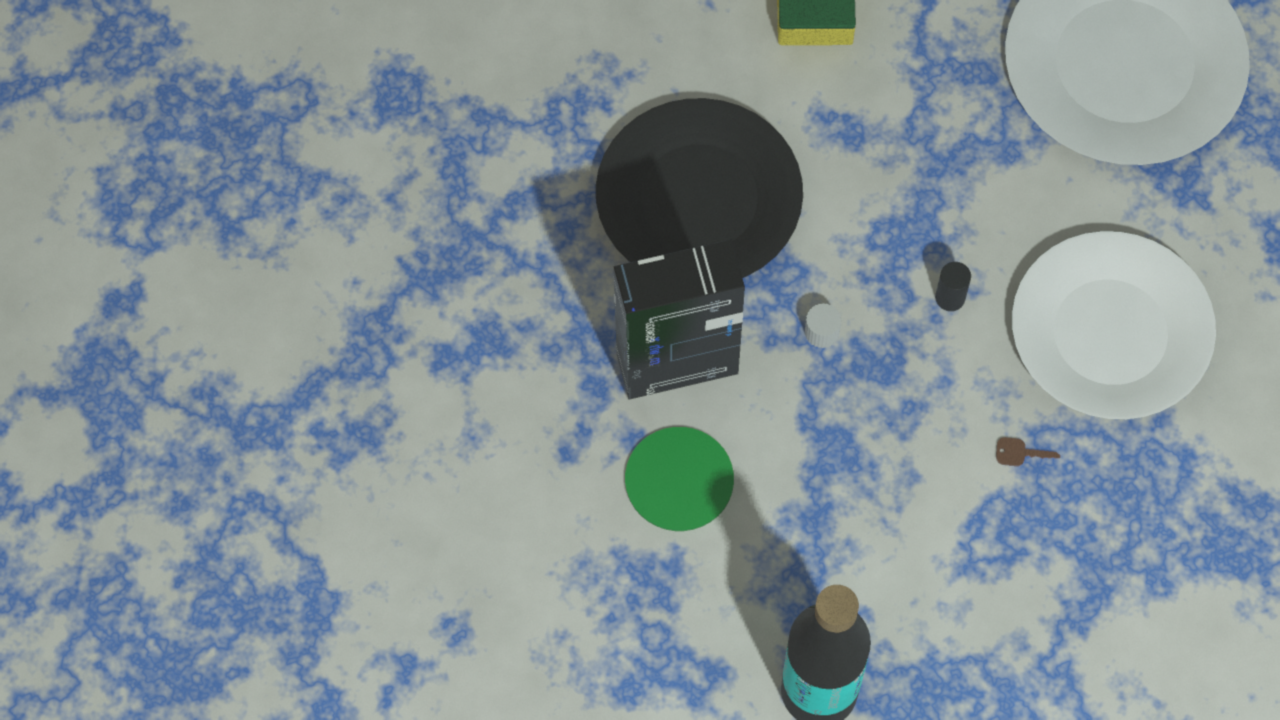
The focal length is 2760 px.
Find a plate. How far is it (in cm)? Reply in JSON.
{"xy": [699, 183], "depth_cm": 229.5}
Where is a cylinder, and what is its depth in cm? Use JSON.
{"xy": [953, 286], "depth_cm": 221.4}
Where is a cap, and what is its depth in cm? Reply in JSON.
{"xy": [822, 325], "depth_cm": 222.4}
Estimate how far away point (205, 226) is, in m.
2.288
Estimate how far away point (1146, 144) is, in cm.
229.8
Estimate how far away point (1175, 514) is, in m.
2.190
